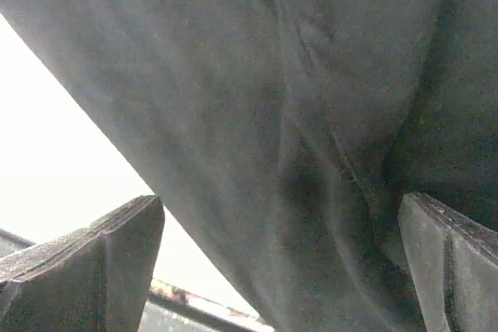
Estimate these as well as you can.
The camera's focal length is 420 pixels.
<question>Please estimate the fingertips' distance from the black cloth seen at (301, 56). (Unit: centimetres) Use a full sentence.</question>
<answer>The gap from the gripper tips to the black cloth seen at (301, 56) is around 5.1 centimetres.</answer>
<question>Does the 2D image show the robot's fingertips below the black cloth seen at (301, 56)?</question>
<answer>Yes.</answer>
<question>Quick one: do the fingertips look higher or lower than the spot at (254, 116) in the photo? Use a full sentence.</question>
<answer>In the photo, the fingertips appear lower than the spot at (254, 116).</answer>
